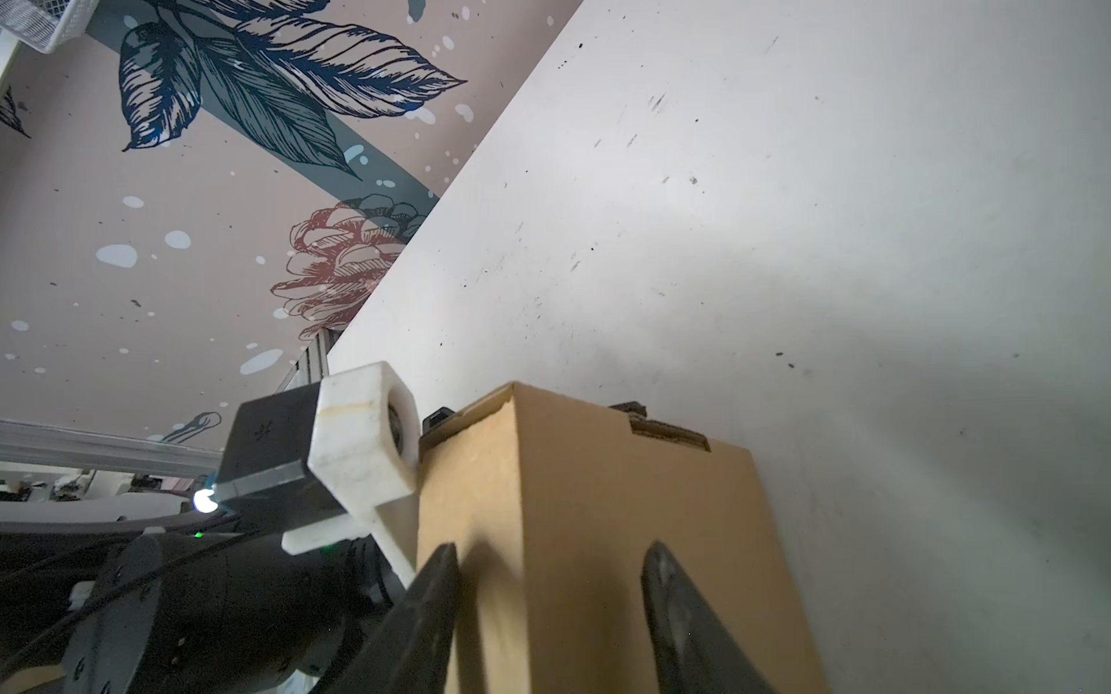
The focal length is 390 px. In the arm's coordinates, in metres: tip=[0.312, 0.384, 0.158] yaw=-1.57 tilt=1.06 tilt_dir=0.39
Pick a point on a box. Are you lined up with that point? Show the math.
Box: pixel (526, 509)
Spot straight below the gripper: (554, 565)
Error right in the image: about 0.001 m
Error up in the image: about 0.011 m
Image right, in the arm's axes = (cos(yaw), sin(yaw)) = (cos(-1.57), sin(-1.57)) = (0.001, -1.000)
Image up, in the arm's axes = (-sin(yaw), cos(yaw)) = (1.000, 0.001)
Move = error right * image right + error up * image up = 0.001 * (0.001, -1.000) + 0.011 * (1.000, 0.001) = (0.011, -0.001) m
Goal = tip + move = (0.312, 0.384) + (0.011, -0.001) = (0.323, 0.383) m
Distance to move = sqrt(0.011^2 + (-0.001)^2) = 0.011 m
Lined up (within 0.02 m)? 0.011 < 0.02, so yes
